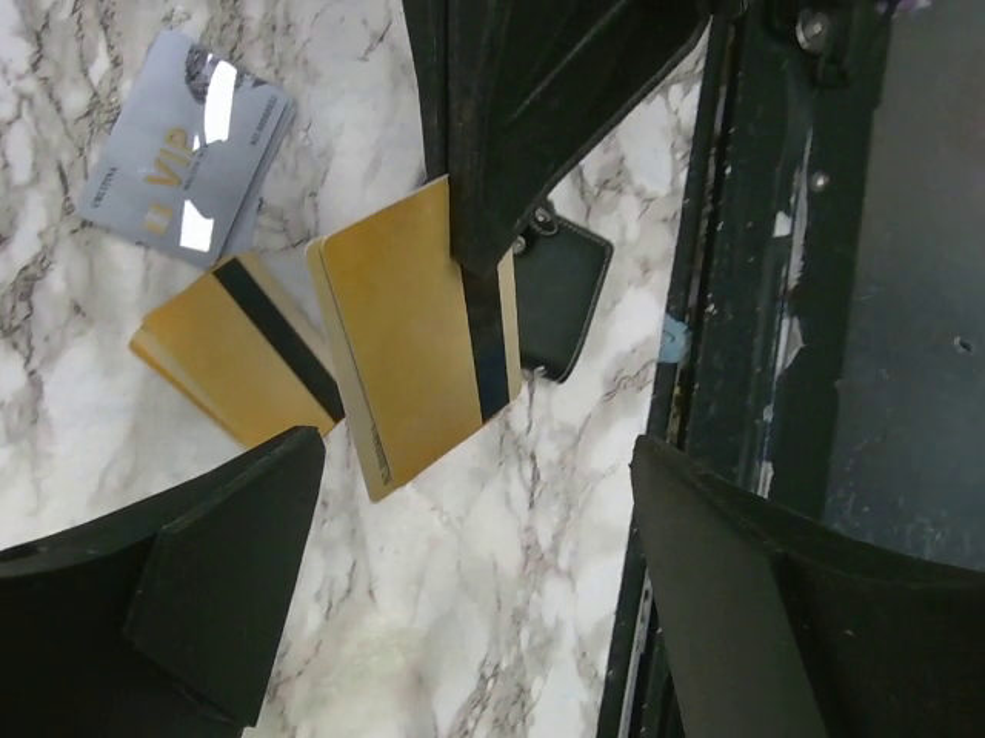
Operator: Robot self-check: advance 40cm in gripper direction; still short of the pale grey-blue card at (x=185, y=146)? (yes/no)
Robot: No
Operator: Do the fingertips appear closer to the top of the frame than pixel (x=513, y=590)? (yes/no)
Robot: Yes
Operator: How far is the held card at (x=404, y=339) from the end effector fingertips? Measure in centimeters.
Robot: 3.2
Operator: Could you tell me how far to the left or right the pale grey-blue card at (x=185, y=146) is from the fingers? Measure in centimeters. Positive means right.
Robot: -12.5
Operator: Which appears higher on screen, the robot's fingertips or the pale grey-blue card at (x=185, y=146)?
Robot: The pale grey-blue card at (x=185, y=146)
